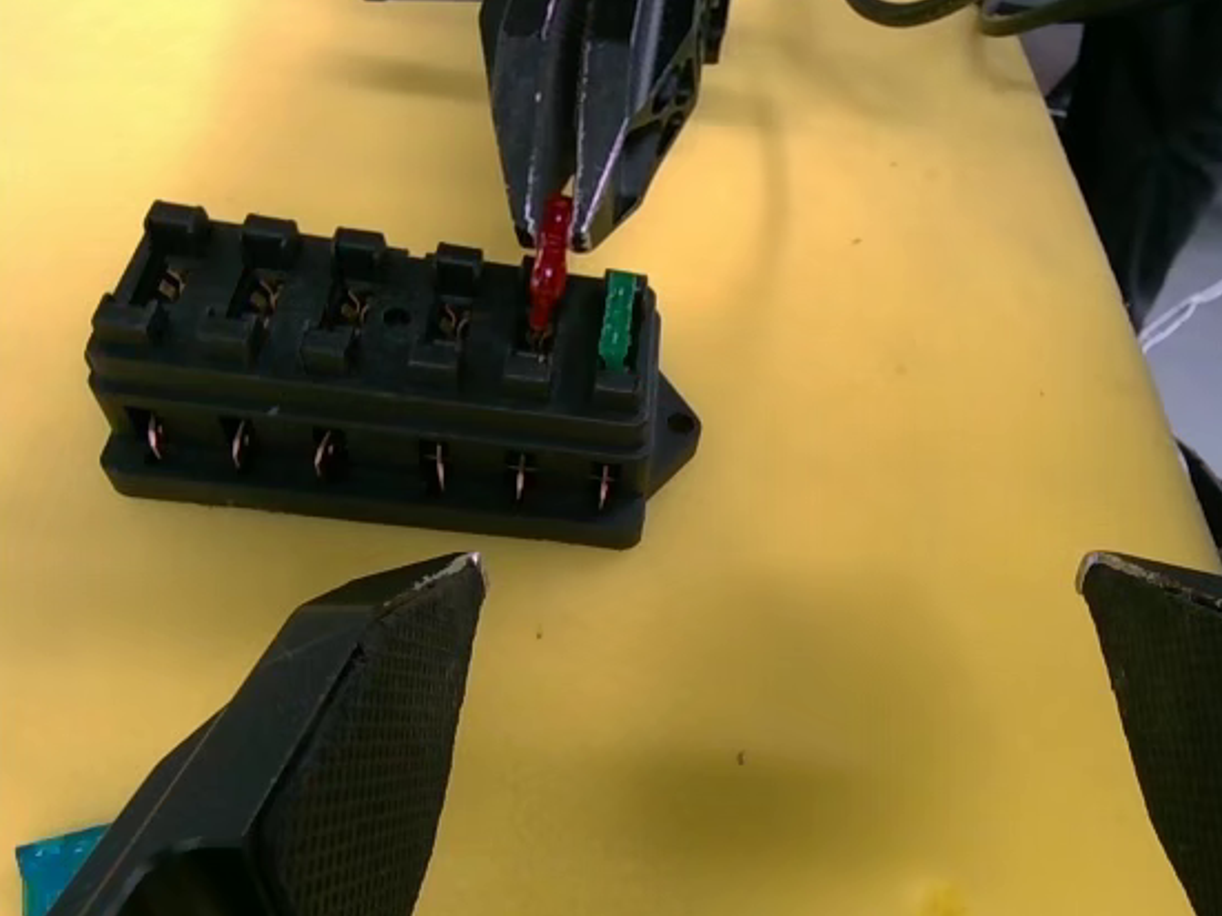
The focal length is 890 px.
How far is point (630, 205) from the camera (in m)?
0.148
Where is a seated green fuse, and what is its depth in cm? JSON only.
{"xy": [624, 320], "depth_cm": 15.0}
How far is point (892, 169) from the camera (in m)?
0.278
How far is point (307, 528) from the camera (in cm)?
16.3
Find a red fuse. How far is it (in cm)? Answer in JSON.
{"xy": [548, 247], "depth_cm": 14.1}
